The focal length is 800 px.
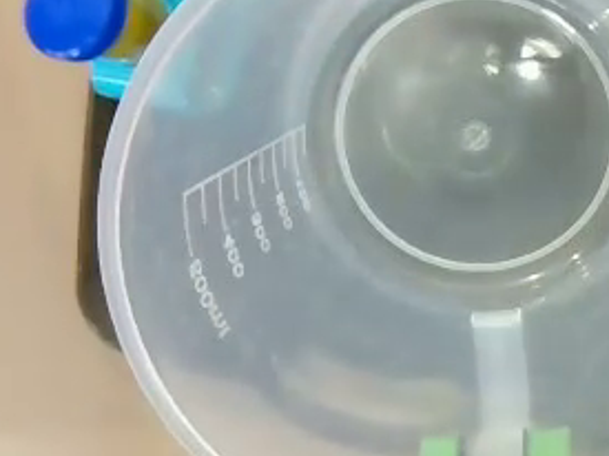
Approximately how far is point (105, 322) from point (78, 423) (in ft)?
0.281

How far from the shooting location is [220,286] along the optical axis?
13.4 centimetres

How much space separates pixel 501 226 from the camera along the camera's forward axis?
7.67 inches

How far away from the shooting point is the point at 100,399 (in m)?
0.417

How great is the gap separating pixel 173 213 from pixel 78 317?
308 millimetres

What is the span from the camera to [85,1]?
0.805 ft

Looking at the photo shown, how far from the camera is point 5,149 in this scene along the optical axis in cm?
40.0

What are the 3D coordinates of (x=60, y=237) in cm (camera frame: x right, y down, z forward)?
(-12.5, 0.4, 40.1)

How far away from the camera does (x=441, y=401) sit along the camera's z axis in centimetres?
15.4

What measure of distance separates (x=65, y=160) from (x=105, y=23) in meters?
0.158

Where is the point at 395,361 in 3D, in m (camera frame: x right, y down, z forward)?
(0.018, 0.027, 0.162)

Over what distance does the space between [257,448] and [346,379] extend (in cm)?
3.3

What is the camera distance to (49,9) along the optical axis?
0.813 feet

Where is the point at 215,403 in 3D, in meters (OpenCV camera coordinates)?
(-0.014, 0.027, 0.121)

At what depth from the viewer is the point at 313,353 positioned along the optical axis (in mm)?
149

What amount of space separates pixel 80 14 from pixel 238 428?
17.1 cm

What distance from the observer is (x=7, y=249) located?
1.354ft

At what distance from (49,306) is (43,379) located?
0.044 metres
